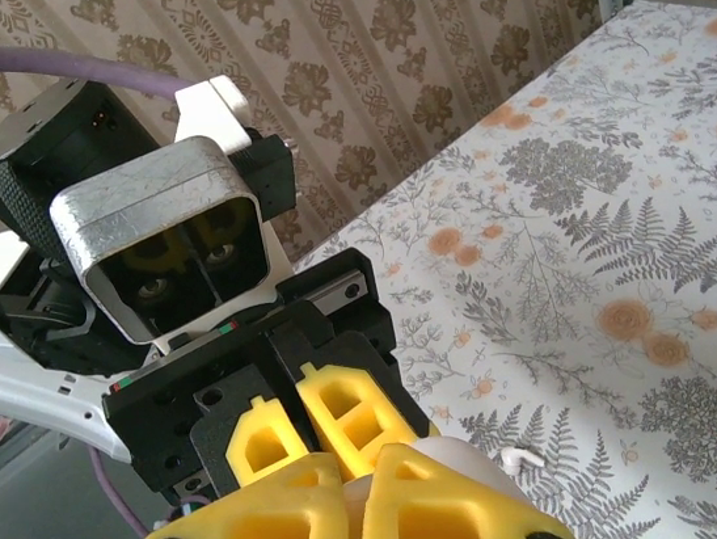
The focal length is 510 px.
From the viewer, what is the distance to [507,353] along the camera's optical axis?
464mm

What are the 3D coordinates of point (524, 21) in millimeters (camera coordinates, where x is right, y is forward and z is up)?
(239, 742, 355)

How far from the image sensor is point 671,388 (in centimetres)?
38.2

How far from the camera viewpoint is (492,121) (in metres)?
0.694

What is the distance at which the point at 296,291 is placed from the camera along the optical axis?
177mm

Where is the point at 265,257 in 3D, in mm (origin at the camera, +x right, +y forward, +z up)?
(-25, 138, 3)

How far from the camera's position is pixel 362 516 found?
0.232 ft

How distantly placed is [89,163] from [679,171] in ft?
1.710

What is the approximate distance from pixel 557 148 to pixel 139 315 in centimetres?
57.5

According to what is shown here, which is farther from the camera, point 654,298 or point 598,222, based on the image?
point 598,222

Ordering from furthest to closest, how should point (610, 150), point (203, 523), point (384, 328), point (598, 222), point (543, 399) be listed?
point (610, 150)
point (598, 222)
point (543, 399)
point (384, 328)
point (203, 523)

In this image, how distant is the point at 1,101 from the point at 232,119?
52.7 centimetres

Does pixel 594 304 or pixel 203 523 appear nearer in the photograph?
pixel 203 523

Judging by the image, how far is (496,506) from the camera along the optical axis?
0.225 ft

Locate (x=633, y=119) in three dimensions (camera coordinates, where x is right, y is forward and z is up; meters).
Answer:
(0.304, 0.571, 0.165)

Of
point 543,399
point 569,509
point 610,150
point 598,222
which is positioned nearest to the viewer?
point 569,509

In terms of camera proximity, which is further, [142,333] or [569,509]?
[569,509]

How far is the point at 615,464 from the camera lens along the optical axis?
0.366 metres

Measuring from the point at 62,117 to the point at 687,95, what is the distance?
61.3cm

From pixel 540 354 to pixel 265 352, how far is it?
34.9 centimetres

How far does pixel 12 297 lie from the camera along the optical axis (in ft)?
0.828

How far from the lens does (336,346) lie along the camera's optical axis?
0.155 m

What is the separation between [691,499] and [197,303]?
1.173ft
